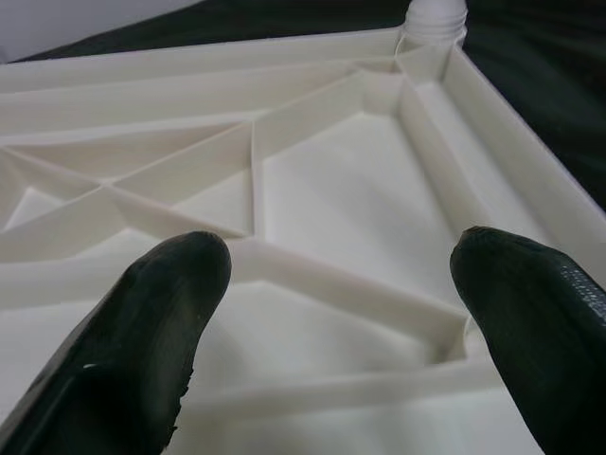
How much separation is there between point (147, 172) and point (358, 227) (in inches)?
4.44

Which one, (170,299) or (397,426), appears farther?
(397,426)

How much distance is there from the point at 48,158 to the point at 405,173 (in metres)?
0.206

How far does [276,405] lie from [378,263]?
74mm

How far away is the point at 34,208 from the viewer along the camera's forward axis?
0.681 feet

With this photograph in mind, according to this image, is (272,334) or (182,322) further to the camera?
(272,334)

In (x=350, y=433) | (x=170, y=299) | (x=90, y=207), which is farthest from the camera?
(x=90, y=207)

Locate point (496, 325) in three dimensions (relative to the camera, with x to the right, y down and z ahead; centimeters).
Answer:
(4.0, 2.1, 8.1)

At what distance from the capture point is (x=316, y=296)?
163 millimetres

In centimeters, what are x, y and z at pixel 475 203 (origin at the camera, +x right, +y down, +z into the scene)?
(7.8, -1.0, 17.6)

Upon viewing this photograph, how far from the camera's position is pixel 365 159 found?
22.5 cm

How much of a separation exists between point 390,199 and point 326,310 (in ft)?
0.241

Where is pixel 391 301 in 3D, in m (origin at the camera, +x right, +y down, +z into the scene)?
(0.033, 0.030, 0.149)

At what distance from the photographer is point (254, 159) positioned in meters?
0.218

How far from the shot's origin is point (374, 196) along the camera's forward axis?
20.4 cm

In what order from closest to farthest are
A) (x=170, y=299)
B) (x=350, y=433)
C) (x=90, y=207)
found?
(x=170, y=299) < (x=350, y=433) < (x=90, y=207)

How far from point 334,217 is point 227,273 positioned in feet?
0.336

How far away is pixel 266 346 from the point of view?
5.85 inches

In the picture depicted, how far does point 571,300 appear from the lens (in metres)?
0.062

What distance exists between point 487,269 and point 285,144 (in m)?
0.169

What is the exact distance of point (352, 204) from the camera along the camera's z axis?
20.1cm

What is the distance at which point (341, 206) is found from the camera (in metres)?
0.200
